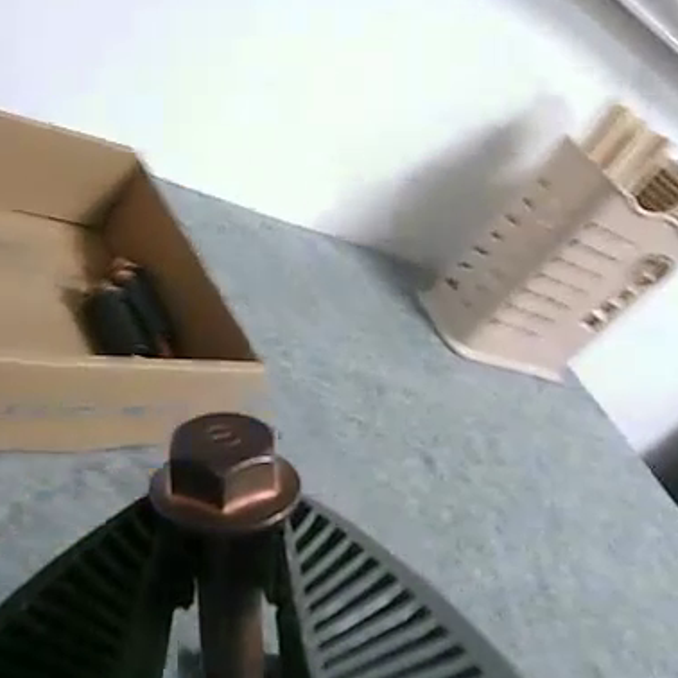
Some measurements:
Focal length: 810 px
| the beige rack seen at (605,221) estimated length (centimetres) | 22.4 |
